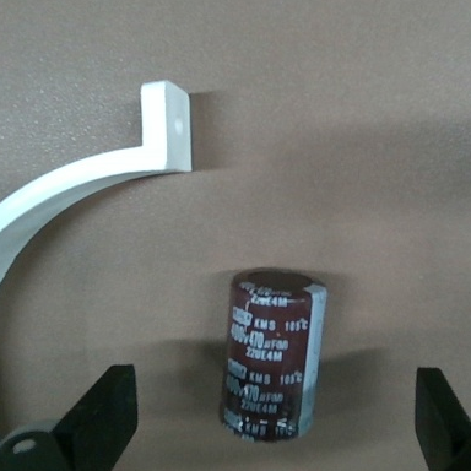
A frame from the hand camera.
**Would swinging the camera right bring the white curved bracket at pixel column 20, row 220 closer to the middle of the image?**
No.

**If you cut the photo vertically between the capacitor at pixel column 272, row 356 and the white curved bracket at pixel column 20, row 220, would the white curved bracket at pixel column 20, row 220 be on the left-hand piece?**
Yes.

